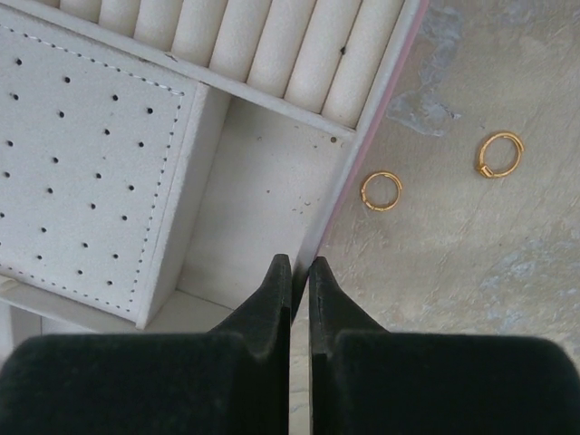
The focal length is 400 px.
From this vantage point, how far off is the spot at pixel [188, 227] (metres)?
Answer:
about 0.166 m
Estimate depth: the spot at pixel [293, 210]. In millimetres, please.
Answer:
about 171 mm
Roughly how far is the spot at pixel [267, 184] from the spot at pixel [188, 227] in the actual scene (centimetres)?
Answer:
about 3.8 cm
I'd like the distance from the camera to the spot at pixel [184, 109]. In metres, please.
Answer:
about 0.130 m
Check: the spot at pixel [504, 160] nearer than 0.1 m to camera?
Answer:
no
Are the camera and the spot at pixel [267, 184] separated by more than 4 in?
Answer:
yes
